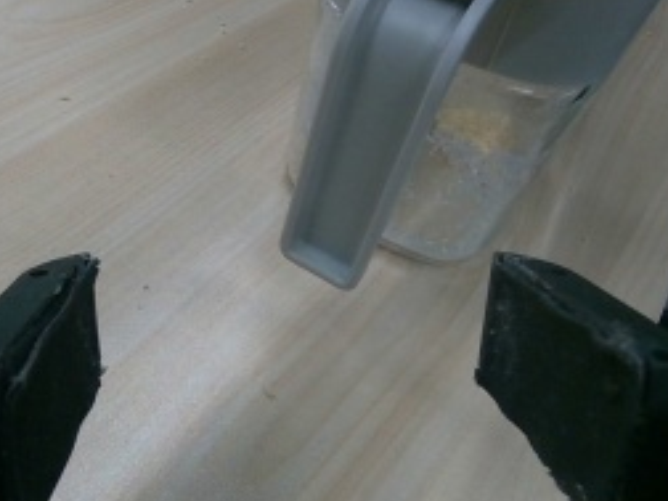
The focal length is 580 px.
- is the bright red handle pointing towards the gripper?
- the handle is grey, not red
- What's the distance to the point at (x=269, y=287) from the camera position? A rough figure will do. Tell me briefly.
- In camera coordinates, the point at (x=269, y=287) has a depth of 7 inches.
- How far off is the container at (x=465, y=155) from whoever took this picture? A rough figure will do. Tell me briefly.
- The container at (x=465, y=155) is at a depth of 6 inches.
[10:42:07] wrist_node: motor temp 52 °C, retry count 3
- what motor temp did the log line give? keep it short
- 52 °C
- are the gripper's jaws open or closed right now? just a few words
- open, with a wide gap
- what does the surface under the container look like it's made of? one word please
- wood
